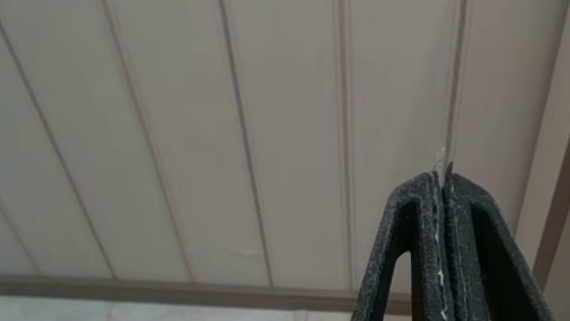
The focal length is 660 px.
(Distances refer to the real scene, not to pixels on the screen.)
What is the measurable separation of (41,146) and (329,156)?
33.1 centimetres

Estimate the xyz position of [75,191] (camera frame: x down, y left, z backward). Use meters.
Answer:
(0.040, 0.251, -0.847)

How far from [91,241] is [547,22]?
632 millimetres

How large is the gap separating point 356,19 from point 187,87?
19.7 centimetres

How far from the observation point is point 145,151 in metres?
0.787

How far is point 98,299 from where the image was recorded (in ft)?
3.200

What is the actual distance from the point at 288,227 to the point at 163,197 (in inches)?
6.15

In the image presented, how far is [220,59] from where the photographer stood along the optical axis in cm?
68.6

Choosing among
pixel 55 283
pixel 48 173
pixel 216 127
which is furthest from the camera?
pixel 55 283

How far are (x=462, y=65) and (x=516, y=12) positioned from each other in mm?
74

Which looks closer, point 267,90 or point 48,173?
point 267,90

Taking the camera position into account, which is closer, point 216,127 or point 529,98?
point 529,98

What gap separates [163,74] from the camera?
71.1cm

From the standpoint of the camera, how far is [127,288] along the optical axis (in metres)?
0.963

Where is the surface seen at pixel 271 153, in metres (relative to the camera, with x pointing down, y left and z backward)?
(-0.007, 0.012, -0.761)

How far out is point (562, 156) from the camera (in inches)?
21.51

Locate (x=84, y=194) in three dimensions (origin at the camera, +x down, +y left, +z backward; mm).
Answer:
(44, 242, -847)

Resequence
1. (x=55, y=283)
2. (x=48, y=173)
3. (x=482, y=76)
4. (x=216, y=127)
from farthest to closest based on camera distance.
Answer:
(x=55, y=283), (x=48, y=173), (x=216, y=127), (x=482, y=76)

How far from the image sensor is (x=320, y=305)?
93.0 cm

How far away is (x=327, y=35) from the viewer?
2.126ft

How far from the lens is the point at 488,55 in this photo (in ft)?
2.071

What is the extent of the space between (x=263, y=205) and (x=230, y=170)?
6.4 centimetres
